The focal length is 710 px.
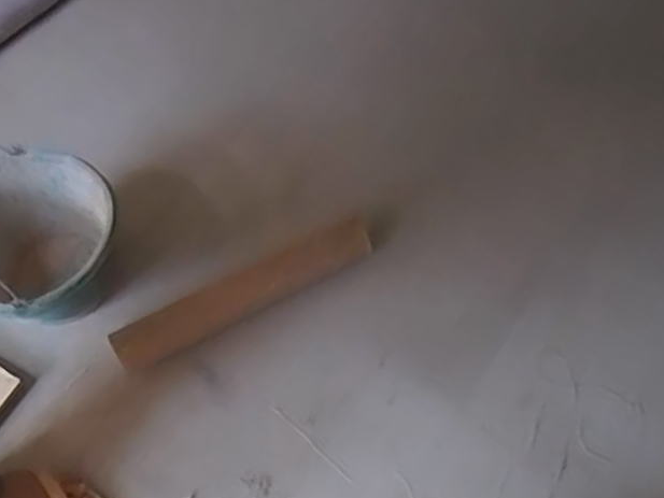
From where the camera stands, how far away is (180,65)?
55.57 inches

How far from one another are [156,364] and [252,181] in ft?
1.241

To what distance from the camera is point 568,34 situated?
1.226 metres

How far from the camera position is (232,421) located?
1.043 m

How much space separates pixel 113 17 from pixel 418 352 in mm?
932

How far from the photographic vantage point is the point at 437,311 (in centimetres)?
104.2

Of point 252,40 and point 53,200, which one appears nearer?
point 53,200

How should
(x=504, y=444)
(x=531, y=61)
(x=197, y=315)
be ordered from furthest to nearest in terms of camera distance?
1. (x=531, y=61)
2. (x=197, y=315)
3. (x=504, y=444)

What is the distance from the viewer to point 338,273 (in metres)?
1.101

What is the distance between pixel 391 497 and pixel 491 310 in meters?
0.301

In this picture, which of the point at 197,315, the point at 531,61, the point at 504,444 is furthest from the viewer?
the point at 531,61

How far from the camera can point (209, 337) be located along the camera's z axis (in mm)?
1085

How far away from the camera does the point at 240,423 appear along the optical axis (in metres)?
1.042

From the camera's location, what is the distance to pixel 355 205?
122.1 cm

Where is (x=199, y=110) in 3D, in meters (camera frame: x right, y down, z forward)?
(-0.258, -0.270, 1.372)

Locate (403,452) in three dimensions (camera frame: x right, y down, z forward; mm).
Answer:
(100, 288, 1010)

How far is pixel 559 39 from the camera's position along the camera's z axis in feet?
4.052

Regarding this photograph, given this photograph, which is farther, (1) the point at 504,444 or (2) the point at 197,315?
(2) the point at 197,315

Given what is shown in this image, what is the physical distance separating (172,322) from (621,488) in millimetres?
687

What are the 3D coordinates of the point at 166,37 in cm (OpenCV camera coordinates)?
(-33.7, -43.1, 143.0)

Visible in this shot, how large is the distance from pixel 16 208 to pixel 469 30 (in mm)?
866

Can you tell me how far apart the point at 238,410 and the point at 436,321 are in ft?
1.051

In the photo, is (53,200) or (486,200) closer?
(53,200)
